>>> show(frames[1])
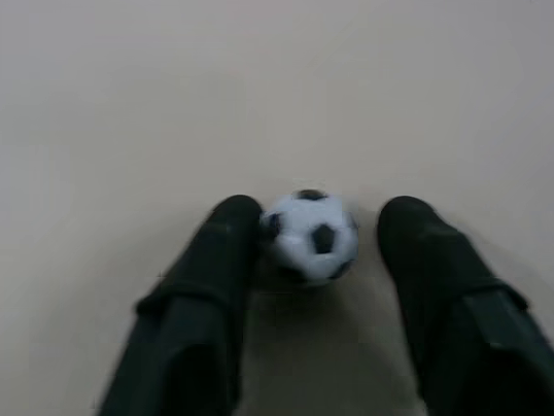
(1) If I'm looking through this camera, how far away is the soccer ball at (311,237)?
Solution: approx. 3.3 inches
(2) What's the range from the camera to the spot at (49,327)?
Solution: approx. 3.6 inches
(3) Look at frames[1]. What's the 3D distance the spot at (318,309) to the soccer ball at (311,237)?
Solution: approx. 0.7 inches
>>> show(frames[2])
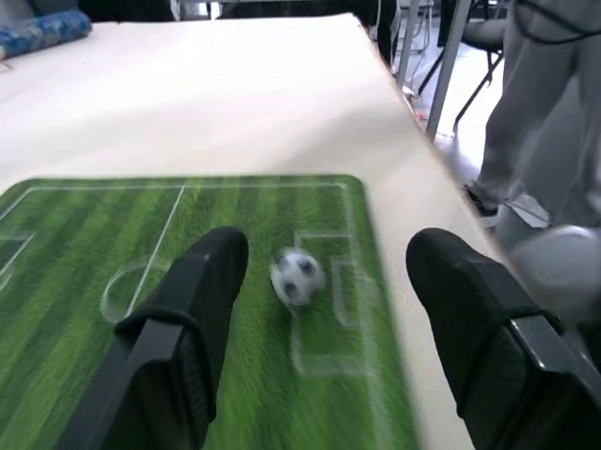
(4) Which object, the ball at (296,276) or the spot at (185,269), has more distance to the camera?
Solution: the ball at (296,276)
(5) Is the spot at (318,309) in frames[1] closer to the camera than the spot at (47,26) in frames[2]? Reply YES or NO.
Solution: YES
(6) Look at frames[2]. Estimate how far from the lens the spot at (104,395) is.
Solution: approx. 2.4 inches
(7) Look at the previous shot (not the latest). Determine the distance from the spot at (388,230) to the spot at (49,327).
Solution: approx. 3.1 inches
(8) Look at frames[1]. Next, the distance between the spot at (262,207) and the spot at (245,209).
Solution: approx. 0.5 inches
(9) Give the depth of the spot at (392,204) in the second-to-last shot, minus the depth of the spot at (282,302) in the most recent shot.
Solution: -2.7 inches
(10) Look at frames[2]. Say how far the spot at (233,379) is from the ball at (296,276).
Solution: approx. 1.9 inches
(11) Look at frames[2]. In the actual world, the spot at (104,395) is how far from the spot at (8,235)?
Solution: approx. 8.6 inches
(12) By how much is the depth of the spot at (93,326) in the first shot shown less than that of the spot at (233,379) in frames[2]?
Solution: 2.0 inches
